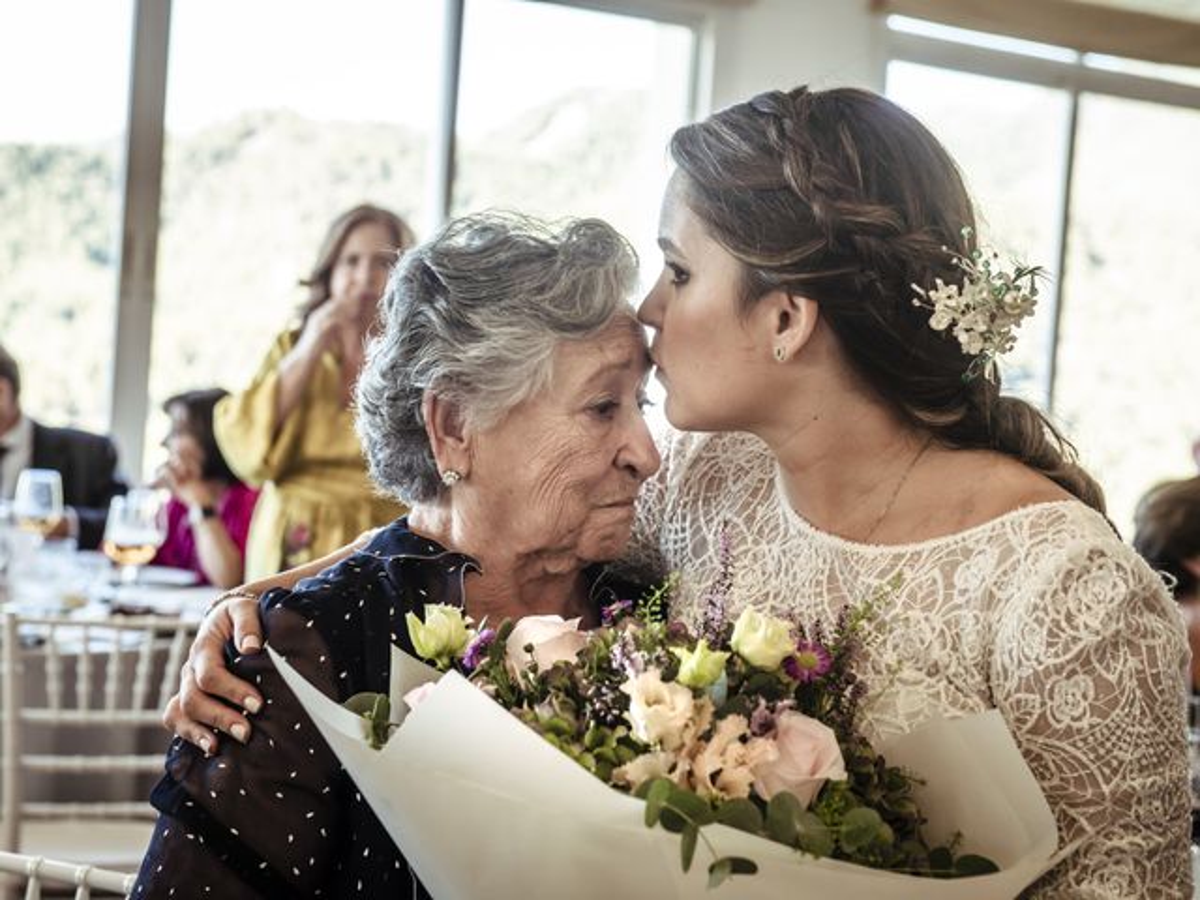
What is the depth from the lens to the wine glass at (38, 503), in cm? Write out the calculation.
Opposite edges: (43, 469), (43, 538)
Actual span across the line of sight ≈ 20.2 cm
Span in the image = 538 − 469 = 69 px
Focal length ≈ 1570 px
Depth = focal length × actual span / span in the image = 1570 × 20.2 / 69 = 459.6 cm
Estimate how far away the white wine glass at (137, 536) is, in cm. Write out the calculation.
Opposite edges: (132, 489), (131, 583)
Actual span across the line of sight ≈ 26.5 cm
Span in the image = √((132 − 131)² + (583 − 489)²) = 94 px
Depth = focal length × actual span / span in the image = 1570 × 26.5 / 94 = 442.6 cm
